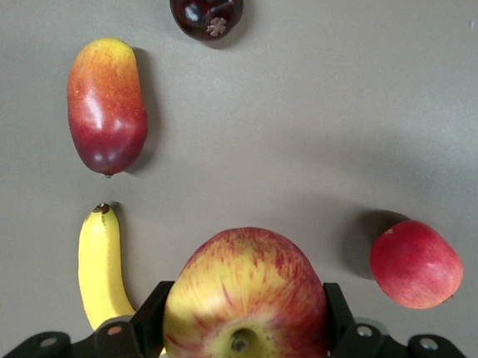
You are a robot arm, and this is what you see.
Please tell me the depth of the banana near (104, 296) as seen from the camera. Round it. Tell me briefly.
The estimated depth of the banana near (104, 296) from the camera is 13 in.
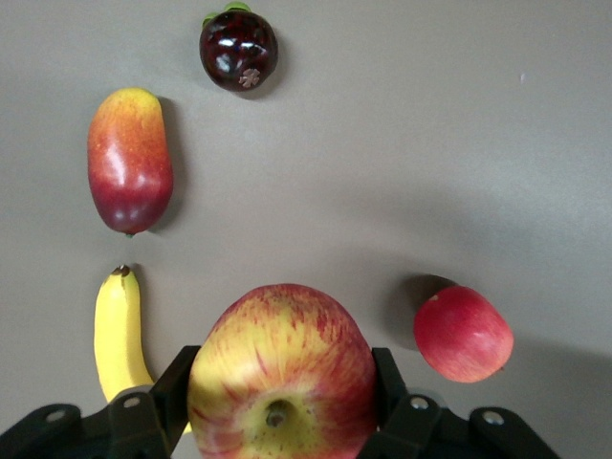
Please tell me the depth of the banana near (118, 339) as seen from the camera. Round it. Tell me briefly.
The estimated depth of the banana near (118, 339) from the camera is 14 in.
